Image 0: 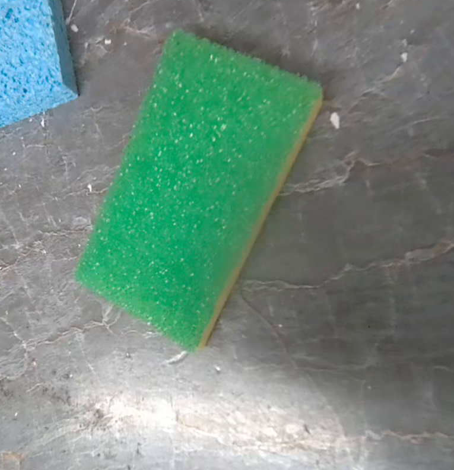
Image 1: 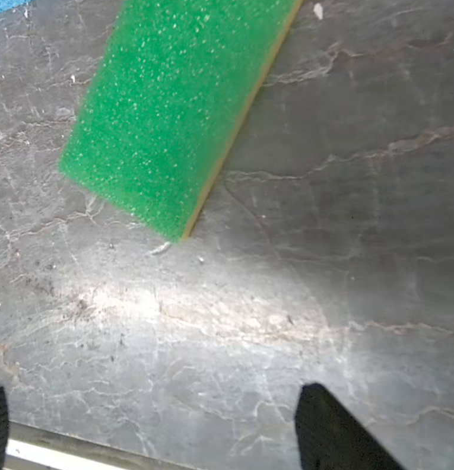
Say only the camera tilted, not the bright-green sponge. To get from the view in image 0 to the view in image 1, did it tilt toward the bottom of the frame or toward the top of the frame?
toward the bottom of the frame

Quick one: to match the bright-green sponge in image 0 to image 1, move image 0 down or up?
up

